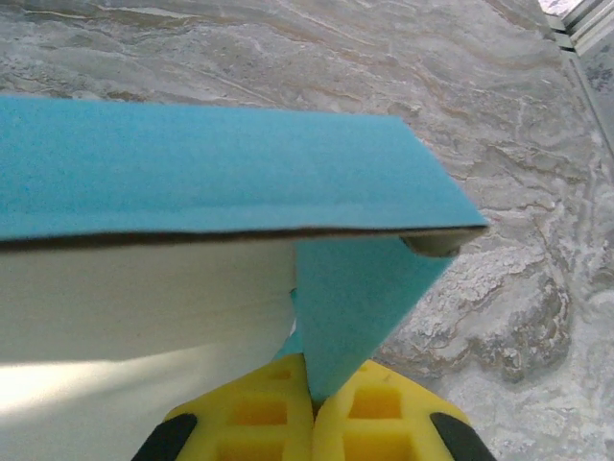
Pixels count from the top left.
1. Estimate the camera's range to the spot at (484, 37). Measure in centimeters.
It's about 40.2 centimeters away.
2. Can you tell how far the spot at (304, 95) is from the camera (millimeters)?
About 300 millimeters.
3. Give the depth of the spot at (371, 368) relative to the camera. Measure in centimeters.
The spot at (371, 368) sits about 8.1 centimeters away.
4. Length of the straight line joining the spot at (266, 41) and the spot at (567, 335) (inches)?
Around 13.5 inches, point to point.
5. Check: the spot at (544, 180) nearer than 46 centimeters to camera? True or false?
True.
